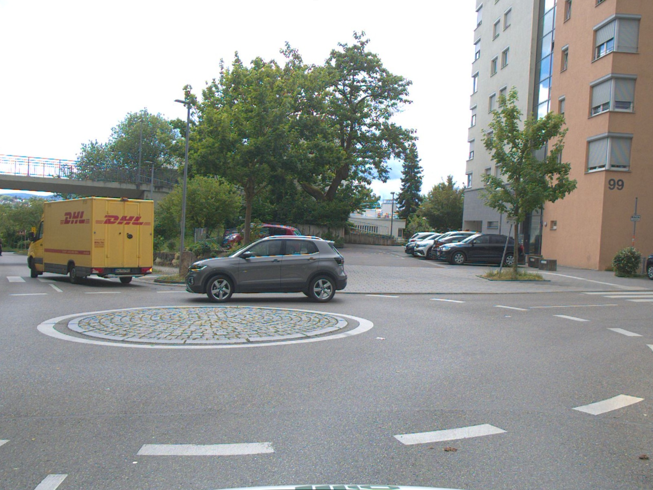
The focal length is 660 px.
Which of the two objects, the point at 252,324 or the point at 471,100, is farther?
the point at 471,100

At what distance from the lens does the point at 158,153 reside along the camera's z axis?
5592cm

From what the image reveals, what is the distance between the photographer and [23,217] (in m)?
74.9

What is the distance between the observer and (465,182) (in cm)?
6423

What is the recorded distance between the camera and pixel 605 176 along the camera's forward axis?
107 feet

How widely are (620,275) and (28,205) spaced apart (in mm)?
69230

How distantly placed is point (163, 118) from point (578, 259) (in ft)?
123

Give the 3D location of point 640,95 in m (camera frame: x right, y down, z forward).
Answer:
(15.27, -6.92, 32.36)

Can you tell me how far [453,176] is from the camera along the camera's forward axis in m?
62.8

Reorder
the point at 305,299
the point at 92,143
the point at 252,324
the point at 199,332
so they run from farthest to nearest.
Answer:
the point at 92,143, the point at 305,299, the point at 252,324, the point at 199,332

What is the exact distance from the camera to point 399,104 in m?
52.6

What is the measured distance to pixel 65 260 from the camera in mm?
21950

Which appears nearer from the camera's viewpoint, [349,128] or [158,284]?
[158,284]

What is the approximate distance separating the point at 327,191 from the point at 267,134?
2470 cm

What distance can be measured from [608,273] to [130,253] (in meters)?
19.5

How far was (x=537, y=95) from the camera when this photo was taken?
43.8 meters

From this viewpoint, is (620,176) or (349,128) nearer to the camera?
(620,176)

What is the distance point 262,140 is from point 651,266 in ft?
51.6

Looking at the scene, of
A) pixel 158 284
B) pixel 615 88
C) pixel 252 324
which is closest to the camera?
pixel 252 324

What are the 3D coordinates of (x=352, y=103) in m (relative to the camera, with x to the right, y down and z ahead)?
(2.30, -11.87, 57.96)

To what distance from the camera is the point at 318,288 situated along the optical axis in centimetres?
1644

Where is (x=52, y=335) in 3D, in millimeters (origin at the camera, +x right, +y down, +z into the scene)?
(-4196, 1323, 10023)

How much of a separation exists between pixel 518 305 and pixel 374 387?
9.87m
